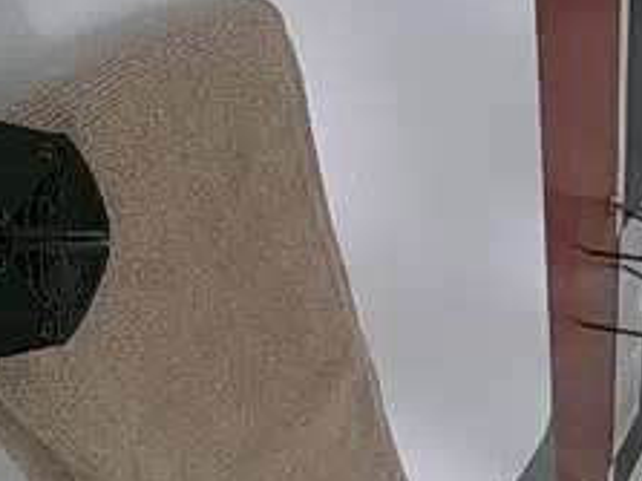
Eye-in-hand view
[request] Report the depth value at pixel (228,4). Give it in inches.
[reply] Close to 9.2in.
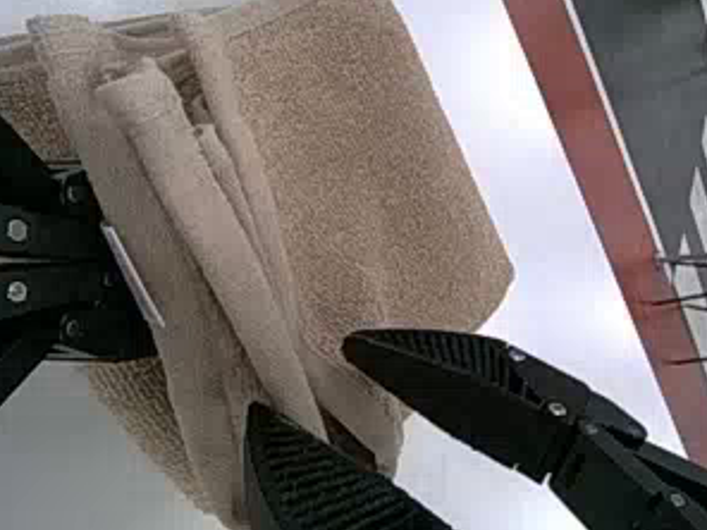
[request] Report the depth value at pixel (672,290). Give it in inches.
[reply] Close to 134.3in.
